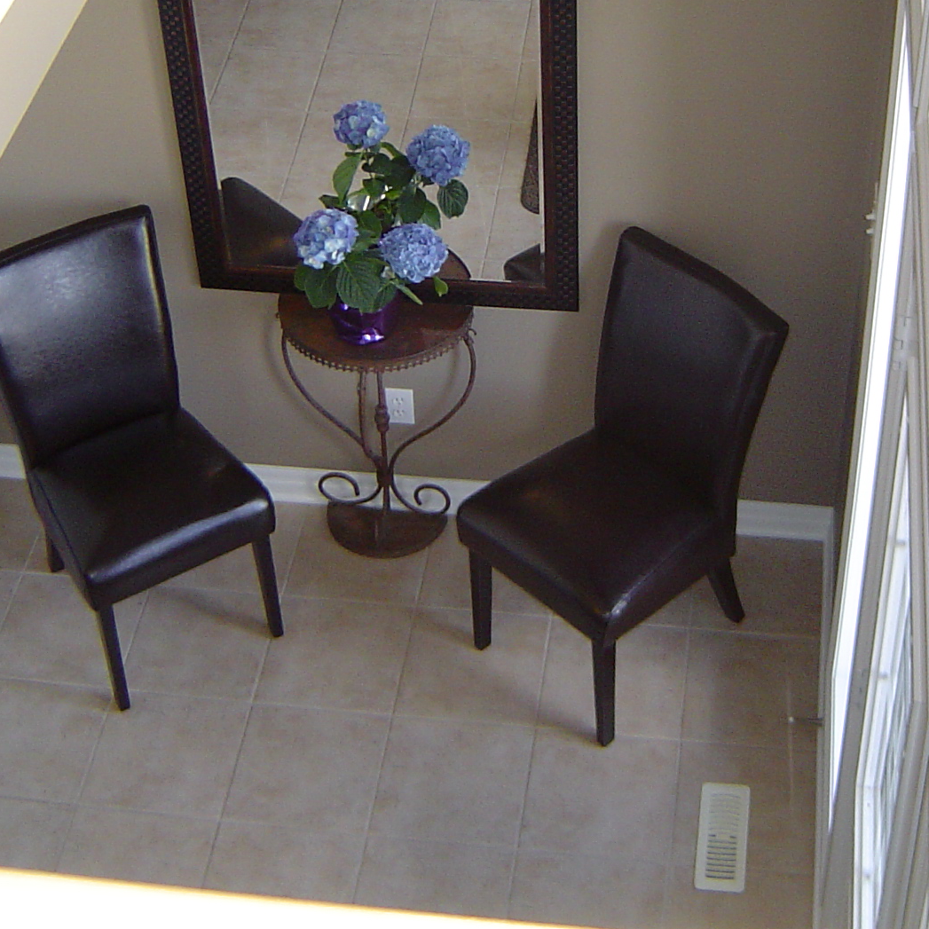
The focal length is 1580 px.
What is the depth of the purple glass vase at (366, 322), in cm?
366.8
